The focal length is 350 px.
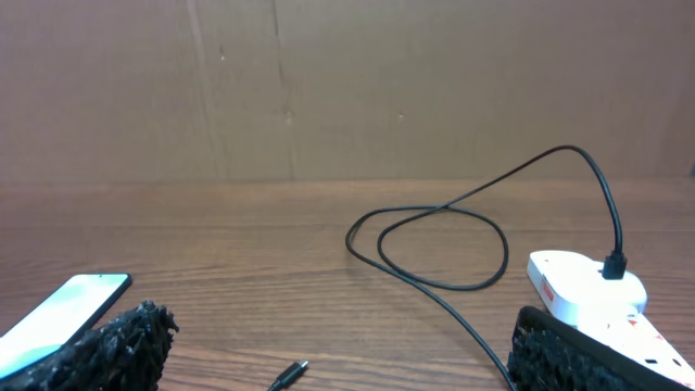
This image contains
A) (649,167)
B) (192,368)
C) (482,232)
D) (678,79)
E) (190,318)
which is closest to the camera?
(192,368)

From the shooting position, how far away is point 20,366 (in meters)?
0.300

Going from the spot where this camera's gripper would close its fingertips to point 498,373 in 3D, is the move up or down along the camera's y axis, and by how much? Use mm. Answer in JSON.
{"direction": "down", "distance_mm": 106}

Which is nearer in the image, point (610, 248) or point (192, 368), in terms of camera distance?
point (192, 368)

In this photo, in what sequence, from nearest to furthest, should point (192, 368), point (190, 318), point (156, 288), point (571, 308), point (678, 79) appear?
point (571, 308) → point (192, 368) → point (190, 318) → point (156, 288) → point (678, 79)

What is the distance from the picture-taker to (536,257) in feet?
1.169

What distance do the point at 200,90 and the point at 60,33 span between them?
252 mm

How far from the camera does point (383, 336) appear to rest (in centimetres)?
31.5

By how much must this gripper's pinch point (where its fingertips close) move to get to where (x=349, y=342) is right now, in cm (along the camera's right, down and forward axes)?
(0.4, 9.7, 21.7)

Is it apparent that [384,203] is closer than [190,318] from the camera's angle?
No

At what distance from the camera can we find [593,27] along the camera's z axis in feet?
1.636

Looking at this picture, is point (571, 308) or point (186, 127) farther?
point (186, 127)

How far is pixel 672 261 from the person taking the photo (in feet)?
1.247

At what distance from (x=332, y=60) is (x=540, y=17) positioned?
308 millimetres

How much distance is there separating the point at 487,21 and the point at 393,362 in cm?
48.0

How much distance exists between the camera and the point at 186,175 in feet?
2.228

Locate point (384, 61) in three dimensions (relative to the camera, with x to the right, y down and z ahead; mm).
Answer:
(63, -208, 551)

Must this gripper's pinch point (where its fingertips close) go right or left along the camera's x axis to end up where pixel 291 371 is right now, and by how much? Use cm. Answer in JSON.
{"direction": "left", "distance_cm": 4.2}

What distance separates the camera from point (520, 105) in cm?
55.5

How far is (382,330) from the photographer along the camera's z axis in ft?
1.051

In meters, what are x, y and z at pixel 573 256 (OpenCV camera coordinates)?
(0.233, 0.064, 0.355)

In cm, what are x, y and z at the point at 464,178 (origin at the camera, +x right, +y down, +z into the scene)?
(20.7, -2.7, 61.1)

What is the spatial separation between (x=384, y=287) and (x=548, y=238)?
0.729 feet

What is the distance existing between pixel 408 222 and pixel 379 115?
0.649 ft

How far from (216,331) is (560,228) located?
0.425 metres

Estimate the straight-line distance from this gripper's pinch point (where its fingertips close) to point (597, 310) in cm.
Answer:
26.3

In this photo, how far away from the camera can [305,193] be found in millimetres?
598
